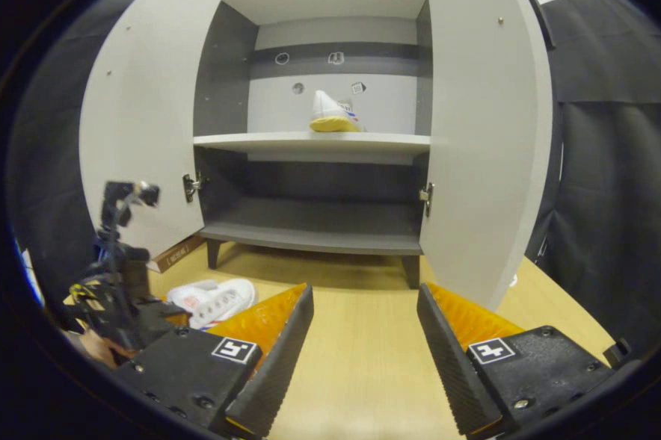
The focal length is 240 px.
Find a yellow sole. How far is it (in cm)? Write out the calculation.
Pixel: (329, 123)
Edge pixels: (310, 123), (353, 124)
Apparent size = √((353 - 310)² + (124 - 123)²) = 43 px
Physical size ≈ 7.0 cm
Distance = focal length · physical size / apparent size = 240 · 7.0 / 43 = 39.1 cm
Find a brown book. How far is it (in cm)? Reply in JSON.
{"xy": [186, 246], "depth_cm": 54.9}
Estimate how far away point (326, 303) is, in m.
0.437
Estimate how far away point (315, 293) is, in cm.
46.9
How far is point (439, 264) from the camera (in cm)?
31.9
